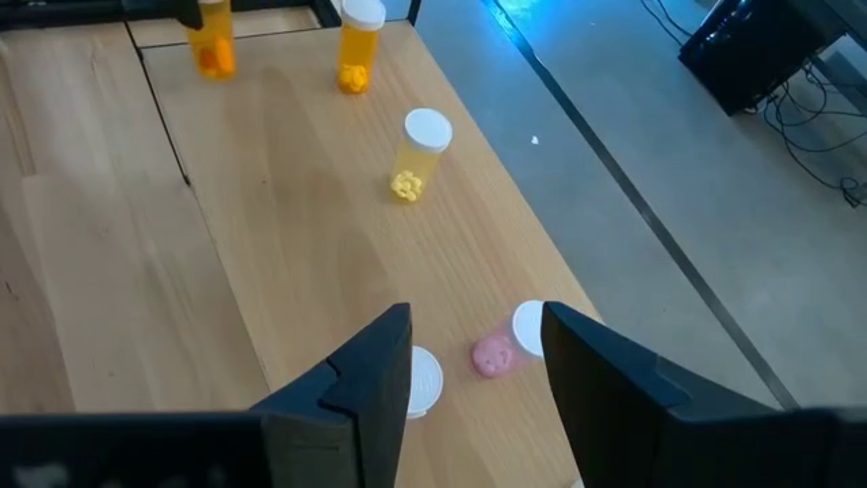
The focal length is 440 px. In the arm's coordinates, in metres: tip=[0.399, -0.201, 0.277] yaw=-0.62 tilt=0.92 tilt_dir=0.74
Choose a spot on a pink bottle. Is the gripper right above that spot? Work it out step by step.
Pink bottle: pixel (522, 344)
Spot straight below the gripper: (419, 385)
Offset right in the picture ≈ 0.046 m
Offset up in the picture ≈ 0.020 m
Picture right, in the arm's axes = (cos(yaw), sin(yaw)) = (cos(-0.62), sin(-0.62)) = (0.814, -0.581)
Picture up, in the arm's axes = (-sin(yaw), cos(yaw)) = (0.581, 0.814)
Move = offset right × picture right + offset up × picture up = 0.046 × (0.814, -0.581) + 0.020 × (0.581, 0.814) = (0.049, -0.010) m
Target = tip + move = (0.399, -0.201) + (0.049, -0.010) = (0.448, -0.211) m
Length of the move = √(0.049² + (-0.010)²) = 0.050 m
Lined up (within 0.02 m)? 0.050 ≥ 0.02, so no
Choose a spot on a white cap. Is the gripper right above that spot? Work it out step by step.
White cap: pixel (426, 124)
Spot straight below the gripper: (419, 385)
Offset right in the picture ≈ -0.003 m
Offset up in the picture ≈ 0.134 m
Picture right, in the arm's axes = (cos(yaw), sin(yaw)) = (cos(-0.62), sin(-0.62)) = (0.814, -0.581)
Picture up, in the arm's axes = (-sin(yaw), cos(yaw)) = (0.581, 0.814)
Move = offset right × picture right + offset up × picture up = -0.003 × (0.814, -0.581) + 0.134 × (0.581, 0.814) = (0.075, 0.111) m
Target = tip + move = (0.399, -0.201) + (0.075, 0.111) = (0.474, -0.090) m
Length of the move = √(0.075² + 0.111²) = 0.134 m
Lined up (within 0.02 m)? 0.134 ≥ 0.02, so no
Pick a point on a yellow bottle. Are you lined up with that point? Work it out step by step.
Yellow bottle: pixel (362, 26)
Spot straight below the gripper: (419, 385)
Offset right in the picture ≈ -0.044 m
Offset up in the picture ≈ 0.207 m
Picture right, in the arm's axes = (cos(yaw), sin(yaw)) = (cos(-0.62), sin(-0.62)) = (0.814, -0.581)
Picture up, in the arm's axes = (-sin(yaw), cos(yaw)) = (0.581, 0.814)
Move = offset right × picture right + offset up × picture up = -0.044 × (0.814, -0.581) + 0.207 × (0.581, 0.814) = (0.084, 0.194) m
Target = tip + move = (0.399, -0.201) + (0.084, 0.194) = (0.483, -0.007) m
Length of the move = √(0.084² + 0.194²) = 0.211 m
Lined up (within 0.02 m)? 0.211 ≥ 0.02, so no
